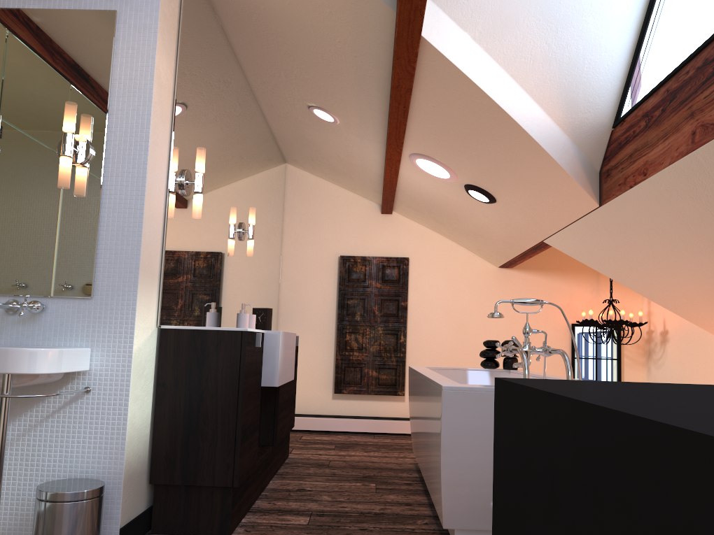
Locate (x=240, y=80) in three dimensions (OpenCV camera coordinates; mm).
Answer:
(-736, -1178, 3967)

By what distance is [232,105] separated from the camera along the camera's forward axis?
148 inches

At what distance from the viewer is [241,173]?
13.3ft

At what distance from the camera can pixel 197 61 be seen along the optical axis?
3028 mm

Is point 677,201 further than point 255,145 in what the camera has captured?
No

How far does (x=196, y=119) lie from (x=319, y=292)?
2979 mm

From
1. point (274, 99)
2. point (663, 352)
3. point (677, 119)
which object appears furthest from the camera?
point (663, 352)

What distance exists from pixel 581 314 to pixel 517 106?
333 centimetres

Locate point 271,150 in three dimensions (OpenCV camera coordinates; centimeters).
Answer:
(-71, -97, 519)

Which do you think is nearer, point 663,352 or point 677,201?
point 677,201

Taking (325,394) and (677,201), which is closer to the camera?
(677,201)

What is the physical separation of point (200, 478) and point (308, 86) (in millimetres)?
2369

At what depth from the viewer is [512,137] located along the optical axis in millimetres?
3084

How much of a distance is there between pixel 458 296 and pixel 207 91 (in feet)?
10.8

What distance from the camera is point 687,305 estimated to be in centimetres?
309

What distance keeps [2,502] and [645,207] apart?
294 centimetres

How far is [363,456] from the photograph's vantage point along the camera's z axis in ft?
14.4

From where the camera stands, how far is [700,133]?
2287 millimetres

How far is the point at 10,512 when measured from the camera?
2267mm

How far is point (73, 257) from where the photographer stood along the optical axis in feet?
7.73

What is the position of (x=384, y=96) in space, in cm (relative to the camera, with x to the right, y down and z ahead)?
(15, -93, 339)

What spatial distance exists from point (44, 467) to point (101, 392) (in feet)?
1.13

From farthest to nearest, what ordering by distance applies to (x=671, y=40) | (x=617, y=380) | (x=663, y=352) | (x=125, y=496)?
(x=617, y=380) > (x=663, y=352) > (x=671, y=40) > (x=125, y=496)
